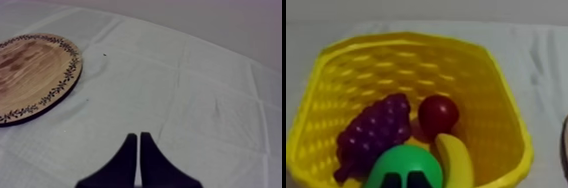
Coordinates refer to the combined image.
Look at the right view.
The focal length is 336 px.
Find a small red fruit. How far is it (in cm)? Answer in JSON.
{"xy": [438, 113], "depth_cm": 38.5}
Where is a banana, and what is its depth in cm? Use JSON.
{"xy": [455, 165], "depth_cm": 32.7}
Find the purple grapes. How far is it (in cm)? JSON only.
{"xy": [376, 132], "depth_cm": 34.8}
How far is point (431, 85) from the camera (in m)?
0.412
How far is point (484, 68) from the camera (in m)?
0.345
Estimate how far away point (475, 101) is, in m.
0.365
